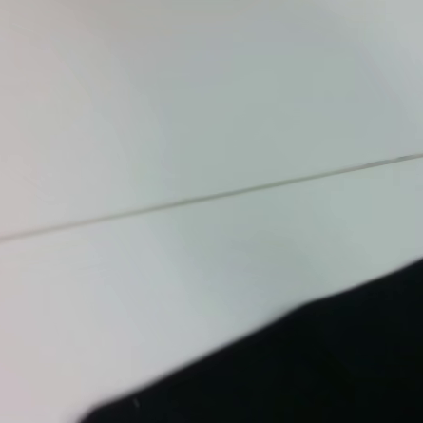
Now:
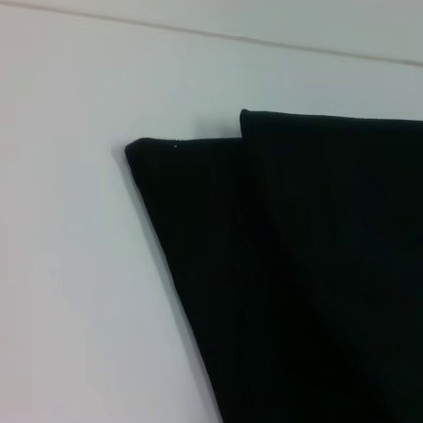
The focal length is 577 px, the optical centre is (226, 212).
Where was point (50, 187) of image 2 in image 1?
out of view
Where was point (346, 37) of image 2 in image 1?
[298, 157]
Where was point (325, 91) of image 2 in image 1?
[285, 236]
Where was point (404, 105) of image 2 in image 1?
[377, 220]
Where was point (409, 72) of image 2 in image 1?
[375, 176]
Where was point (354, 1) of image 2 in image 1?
[300, 108]
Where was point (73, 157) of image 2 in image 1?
out of view
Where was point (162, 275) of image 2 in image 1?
out of view
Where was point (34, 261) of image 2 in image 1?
out of view
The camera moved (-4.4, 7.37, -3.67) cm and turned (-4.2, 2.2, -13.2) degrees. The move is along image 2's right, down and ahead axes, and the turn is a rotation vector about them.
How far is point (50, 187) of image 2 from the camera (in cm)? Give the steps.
Match in image 1: out of view, so can't triangulate
Depth ≈ 24.3 cm
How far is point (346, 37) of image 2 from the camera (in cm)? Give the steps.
Match in image 1: (298, 157)
Lens distortion: small
Without the rotation = (298, 157) rotated by (4.2, -2.2, 13.2) degrees = (292, 130)
Disparity in y = 130 - 37 = 93 px
Pixels from centre = 130 - 212 = -82 px
Depth = (focal length × move down - pixels from centre × move ahead) / disparity = (577 × 7.37 - (-82) × (-3.67)) / 93 = (4252.49 - 300.94) / 93 = 3951.55 / 93 = 42.5 cm
